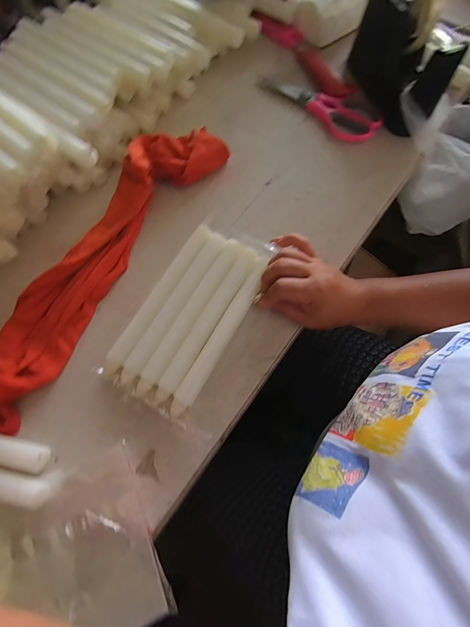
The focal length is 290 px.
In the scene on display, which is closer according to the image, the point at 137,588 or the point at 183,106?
the point at 137,588

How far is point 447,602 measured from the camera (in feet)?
0.482

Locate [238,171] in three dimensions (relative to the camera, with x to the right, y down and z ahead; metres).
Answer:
(0.005, -0.203, 0.423)

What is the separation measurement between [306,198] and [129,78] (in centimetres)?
28.5

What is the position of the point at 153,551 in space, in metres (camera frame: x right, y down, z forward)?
(-0.077, 0.224, 0.278)

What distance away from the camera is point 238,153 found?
0.433 meters

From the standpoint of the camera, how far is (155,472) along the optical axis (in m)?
0.302

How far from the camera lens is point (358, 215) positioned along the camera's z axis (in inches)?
15.49

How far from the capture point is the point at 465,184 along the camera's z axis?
1.446 feet

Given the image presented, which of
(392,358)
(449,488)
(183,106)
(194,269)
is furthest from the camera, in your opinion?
(183,106)

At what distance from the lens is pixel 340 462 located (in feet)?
0.818

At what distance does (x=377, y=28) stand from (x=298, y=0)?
150mm

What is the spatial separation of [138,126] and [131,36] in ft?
0.361

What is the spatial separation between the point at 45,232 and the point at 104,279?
12.1 centimetres

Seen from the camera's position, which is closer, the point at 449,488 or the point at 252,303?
the point at 449,488

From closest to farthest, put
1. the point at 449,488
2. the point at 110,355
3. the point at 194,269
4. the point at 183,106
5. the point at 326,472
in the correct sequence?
the point at 449,488
the point at 326,472
the point at 110,355
the point at 194,269
the point at 183,106

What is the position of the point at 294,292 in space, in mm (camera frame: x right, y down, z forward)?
(61, -22, 302)

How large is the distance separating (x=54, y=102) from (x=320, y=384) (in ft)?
1.759

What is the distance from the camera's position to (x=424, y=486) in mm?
183

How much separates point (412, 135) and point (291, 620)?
1.777 feet

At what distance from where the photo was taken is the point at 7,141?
30.2 centimetres

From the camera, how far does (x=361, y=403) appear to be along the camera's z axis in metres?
0.265

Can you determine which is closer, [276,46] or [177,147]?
[177,147]
